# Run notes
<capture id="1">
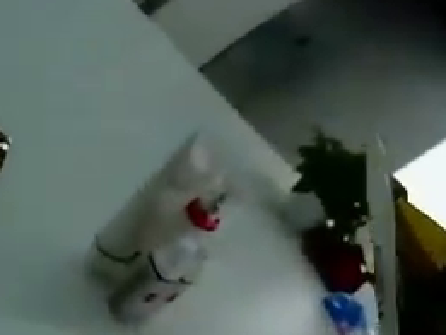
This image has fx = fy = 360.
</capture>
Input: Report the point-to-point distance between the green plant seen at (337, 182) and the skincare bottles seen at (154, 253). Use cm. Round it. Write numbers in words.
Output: eighty-three centimetres
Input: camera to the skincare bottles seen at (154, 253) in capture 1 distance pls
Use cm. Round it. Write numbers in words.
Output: thirty-one centimetres
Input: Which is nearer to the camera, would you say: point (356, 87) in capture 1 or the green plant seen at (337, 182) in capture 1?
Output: the green plant seen at (337, 182) in capture 1
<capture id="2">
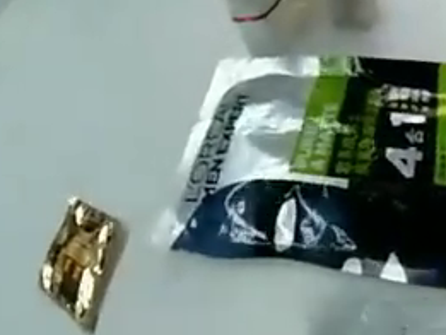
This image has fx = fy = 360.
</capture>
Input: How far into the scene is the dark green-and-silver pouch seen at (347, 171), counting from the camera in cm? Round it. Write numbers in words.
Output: fifteen centimetres
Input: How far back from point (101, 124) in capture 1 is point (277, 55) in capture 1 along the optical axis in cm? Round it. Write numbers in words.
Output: two hundred eighty-one centimetres
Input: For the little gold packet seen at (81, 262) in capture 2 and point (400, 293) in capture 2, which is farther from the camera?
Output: the little gold packet seen at (81, 262) in capture 2
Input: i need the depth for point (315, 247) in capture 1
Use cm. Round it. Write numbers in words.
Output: one hundred thirteen centimetres
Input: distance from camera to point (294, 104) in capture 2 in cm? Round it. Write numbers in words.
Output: eighteen centimetres
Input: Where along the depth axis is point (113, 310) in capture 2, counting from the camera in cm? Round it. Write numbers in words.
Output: eighteen centimetres
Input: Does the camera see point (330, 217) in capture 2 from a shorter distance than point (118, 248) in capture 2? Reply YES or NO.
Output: YES
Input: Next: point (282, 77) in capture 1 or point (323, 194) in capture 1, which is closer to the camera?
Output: point (323, 194) in capture 1
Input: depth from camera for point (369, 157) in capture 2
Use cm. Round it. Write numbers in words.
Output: fifteen centimetres
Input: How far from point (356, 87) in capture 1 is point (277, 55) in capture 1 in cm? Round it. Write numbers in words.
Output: ninety-one centimetres
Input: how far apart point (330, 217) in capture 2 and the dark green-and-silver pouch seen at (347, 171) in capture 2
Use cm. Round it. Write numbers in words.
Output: two centimetres
